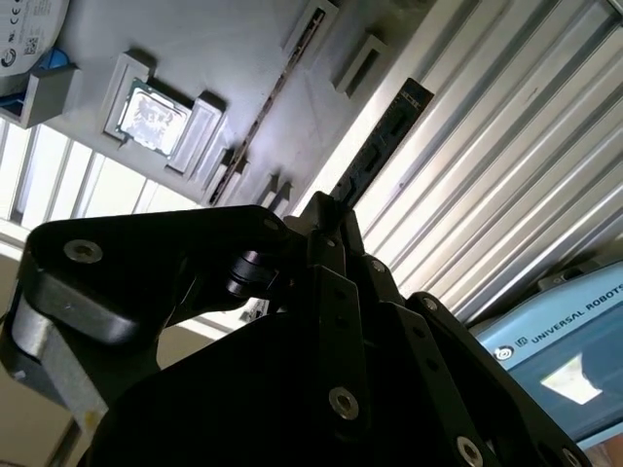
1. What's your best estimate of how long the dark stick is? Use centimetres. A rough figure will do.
Roughly 5 cm.
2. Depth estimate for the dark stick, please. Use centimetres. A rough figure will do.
Looks like 13 cm.
